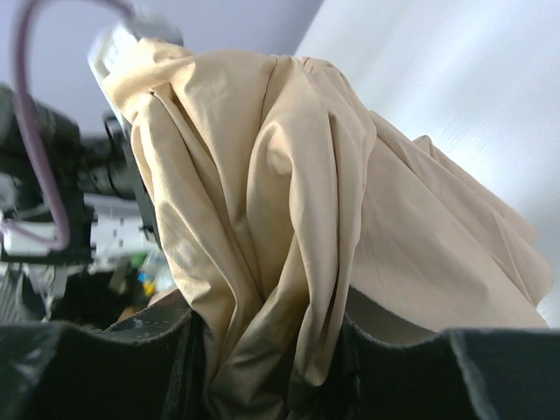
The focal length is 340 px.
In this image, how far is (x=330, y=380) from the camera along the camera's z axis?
0.086m

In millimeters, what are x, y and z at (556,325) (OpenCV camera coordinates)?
(280, 113, 342)

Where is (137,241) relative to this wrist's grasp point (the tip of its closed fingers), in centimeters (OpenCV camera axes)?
(-22.3, 2.5, 39.7)

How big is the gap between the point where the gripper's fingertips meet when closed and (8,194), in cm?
27.8

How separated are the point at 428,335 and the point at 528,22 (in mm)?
475

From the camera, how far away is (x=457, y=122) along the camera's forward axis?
0.437 metres

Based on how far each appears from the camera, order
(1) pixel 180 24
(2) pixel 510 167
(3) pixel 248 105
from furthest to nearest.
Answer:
1. (1) pixel 180 24
2. (2) pixel 510 167
3. (3) pixel 248 105

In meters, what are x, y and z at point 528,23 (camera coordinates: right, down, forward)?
(0.284, -0.216, 0.386)

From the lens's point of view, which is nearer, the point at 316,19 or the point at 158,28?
the point at 158,28

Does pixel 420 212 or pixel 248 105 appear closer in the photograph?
pixel 248 105

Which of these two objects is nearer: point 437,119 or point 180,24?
point 437,119

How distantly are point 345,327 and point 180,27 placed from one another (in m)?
0.702

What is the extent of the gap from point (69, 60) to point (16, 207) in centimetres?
41.7

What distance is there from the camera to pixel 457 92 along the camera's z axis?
0.440m

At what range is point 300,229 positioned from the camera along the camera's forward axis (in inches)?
3.07

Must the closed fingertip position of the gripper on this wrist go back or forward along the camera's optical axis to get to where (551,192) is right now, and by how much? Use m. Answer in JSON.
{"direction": "forward", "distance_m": 0.206}

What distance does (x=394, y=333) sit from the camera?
0.068m

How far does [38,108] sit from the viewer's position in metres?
0.244

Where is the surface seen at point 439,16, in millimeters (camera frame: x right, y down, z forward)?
(221, -272, 469)

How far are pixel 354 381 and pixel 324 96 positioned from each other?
72mm

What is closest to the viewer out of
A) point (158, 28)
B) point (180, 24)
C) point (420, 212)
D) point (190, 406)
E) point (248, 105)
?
point (190, 406)

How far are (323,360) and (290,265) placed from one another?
0.023 meters

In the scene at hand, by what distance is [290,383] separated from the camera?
3.21 inches

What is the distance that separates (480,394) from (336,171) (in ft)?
0.204

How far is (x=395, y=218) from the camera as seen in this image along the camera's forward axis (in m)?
0.127

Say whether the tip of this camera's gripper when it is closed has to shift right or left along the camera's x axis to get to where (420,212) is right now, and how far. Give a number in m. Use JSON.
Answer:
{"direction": "right", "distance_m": 0.055}

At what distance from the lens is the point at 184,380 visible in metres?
0.067
